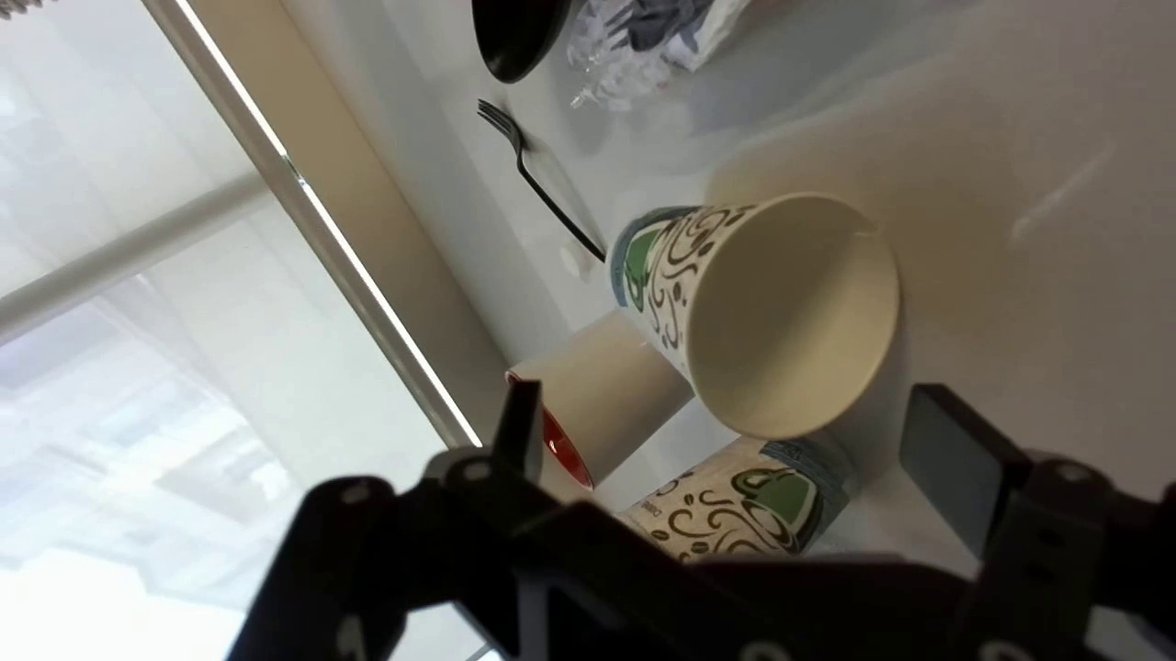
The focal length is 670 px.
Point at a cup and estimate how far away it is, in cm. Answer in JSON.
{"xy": [757, 283], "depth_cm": 24.1}
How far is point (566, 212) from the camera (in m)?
0.487
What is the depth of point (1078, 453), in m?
0.221
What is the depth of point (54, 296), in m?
0.931
